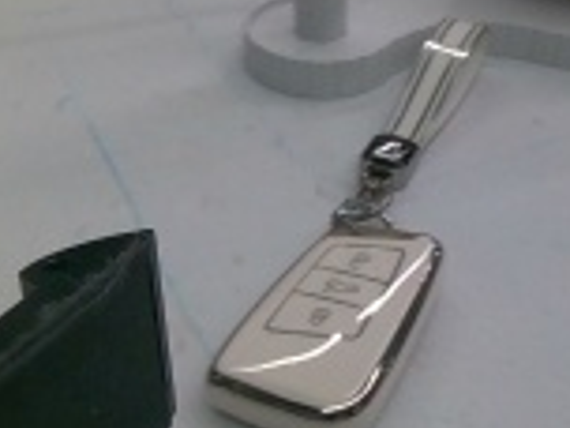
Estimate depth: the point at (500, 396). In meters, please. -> 0.200
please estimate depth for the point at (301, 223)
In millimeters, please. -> 254
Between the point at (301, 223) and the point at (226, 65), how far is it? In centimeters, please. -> 9.6
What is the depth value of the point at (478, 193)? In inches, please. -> 10.3
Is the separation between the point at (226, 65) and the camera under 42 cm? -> Yes.
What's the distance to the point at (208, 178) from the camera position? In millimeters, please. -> 272
